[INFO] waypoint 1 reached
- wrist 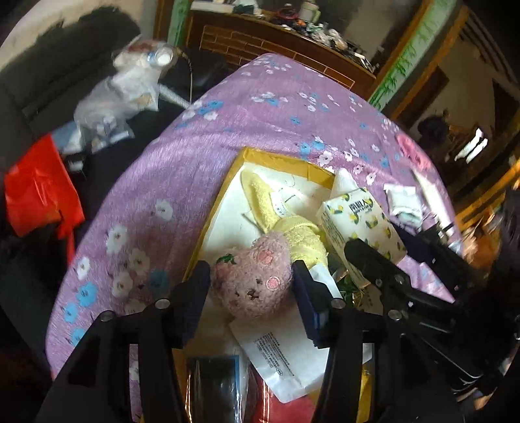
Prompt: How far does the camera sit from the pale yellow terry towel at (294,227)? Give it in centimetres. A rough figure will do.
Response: Approx. 14 cm

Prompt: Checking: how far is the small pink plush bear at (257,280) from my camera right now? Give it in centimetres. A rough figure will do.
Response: Approx. 10 cm

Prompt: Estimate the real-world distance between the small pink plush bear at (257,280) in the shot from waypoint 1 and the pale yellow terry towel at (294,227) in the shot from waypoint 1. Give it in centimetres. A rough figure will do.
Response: Approx. 6 cm

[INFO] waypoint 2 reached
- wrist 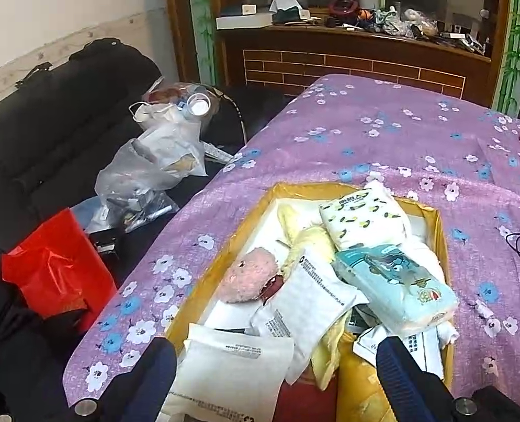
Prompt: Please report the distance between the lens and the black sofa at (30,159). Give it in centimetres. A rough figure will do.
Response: Approx. 83 cm

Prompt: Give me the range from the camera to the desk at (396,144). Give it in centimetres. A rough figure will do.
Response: Approx. 50 cm

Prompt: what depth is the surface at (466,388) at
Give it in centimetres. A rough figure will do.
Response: Approx. 19 cm

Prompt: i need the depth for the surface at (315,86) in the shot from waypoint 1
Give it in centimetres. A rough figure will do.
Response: Approx. 45 cm

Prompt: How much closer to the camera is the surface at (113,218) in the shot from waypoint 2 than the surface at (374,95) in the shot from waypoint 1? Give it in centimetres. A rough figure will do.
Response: 18 cm

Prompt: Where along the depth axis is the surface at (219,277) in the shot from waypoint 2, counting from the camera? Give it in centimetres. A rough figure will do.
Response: Approx. 27 cm

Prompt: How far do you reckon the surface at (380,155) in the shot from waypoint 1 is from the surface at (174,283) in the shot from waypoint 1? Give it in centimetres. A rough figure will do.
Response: Approx. 47 cm

